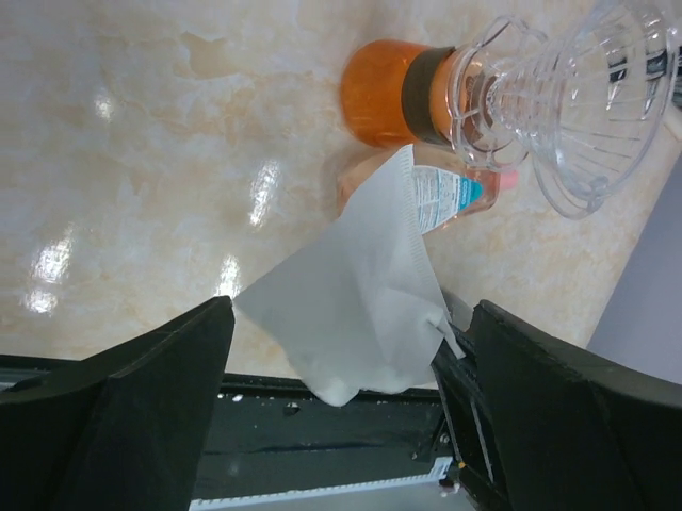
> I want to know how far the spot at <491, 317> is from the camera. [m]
Approximately 0.126 meters
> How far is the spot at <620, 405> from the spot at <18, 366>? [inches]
Approximately 14.2 inches
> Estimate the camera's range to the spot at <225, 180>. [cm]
Approximately 32.6 centimeters
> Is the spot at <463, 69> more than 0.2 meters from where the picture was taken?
Yes
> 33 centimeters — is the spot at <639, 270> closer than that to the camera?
No
